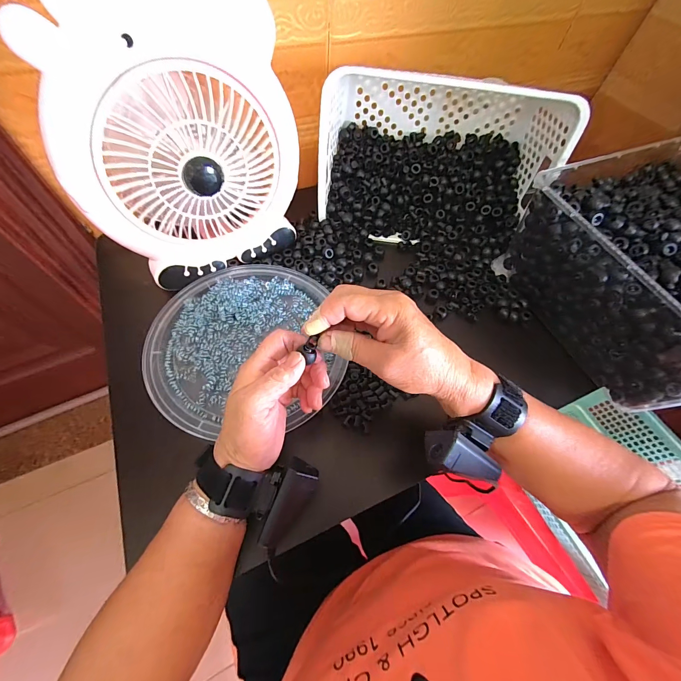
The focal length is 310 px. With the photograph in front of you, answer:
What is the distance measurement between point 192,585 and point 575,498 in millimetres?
312

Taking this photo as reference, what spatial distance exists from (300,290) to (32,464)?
117.8 centimetres

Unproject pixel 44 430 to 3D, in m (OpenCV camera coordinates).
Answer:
(-0.953, 0.289, 1.001)

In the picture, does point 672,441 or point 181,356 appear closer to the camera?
point 181,356

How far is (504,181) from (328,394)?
425mm

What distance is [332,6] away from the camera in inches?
14.90

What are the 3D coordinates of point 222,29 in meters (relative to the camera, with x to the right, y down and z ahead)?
(-0.107, -0.281, 0.280)

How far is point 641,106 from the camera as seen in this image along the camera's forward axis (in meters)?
0.629

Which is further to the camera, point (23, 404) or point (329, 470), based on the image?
point (23, 404)

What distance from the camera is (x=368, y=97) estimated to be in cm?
44.9

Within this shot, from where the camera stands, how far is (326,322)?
24.4 cm

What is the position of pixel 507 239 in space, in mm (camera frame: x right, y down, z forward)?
(249, -150, 462)

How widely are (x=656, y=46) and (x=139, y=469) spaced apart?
1093 millimetres

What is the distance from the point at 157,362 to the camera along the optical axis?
0.361 meters

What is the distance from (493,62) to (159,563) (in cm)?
81.5

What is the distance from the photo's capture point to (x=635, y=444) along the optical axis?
23.88 inches

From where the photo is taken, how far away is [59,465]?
102.3 cm

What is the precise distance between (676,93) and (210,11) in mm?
810

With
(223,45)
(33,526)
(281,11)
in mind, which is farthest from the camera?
(33,526)

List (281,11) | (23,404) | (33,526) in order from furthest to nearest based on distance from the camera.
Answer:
(23,404)
(33,526)
(281,11)

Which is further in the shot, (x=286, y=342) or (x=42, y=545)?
(x=42, y=545)

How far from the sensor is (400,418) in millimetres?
359

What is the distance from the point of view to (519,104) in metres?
0.441
